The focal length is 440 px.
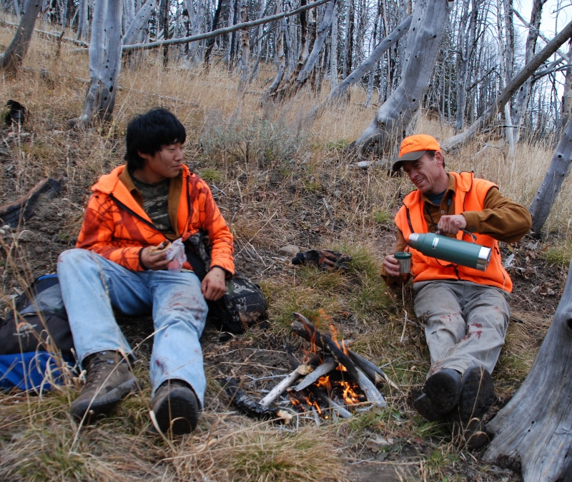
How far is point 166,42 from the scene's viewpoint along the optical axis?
682cm

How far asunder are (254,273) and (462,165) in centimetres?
407

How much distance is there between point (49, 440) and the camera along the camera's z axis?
179 centimetres

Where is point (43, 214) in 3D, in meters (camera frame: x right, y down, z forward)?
(-2.01, -0.22, 3.65)

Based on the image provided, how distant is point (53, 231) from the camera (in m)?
3.56

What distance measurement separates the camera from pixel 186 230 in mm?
2918

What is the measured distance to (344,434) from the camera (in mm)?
2166

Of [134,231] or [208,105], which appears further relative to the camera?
[208,105]

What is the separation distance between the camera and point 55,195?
12.9 ft

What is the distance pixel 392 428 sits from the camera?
87.0 inches

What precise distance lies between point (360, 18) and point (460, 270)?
62.7 feet

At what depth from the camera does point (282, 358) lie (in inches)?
109

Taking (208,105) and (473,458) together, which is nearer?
(473,458)

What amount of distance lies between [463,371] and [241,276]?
1.57 meters

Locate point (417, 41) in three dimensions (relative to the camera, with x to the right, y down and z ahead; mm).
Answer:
(1627, -2460, 5445)

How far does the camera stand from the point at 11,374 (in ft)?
7.16

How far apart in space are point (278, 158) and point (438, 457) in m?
3.97

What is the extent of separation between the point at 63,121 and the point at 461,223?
4.60 m

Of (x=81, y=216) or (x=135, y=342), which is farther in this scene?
(x=81, y=216)

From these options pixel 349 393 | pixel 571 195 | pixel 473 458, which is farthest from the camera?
pixel 571 195

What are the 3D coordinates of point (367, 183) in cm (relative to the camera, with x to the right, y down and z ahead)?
(99, -70, 540)

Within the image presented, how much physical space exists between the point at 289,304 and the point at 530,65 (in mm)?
5411

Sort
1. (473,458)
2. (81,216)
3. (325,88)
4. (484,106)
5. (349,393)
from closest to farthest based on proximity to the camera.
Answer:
(473,458) < (349,393) < (81,216) < (325,88) < (484,106)
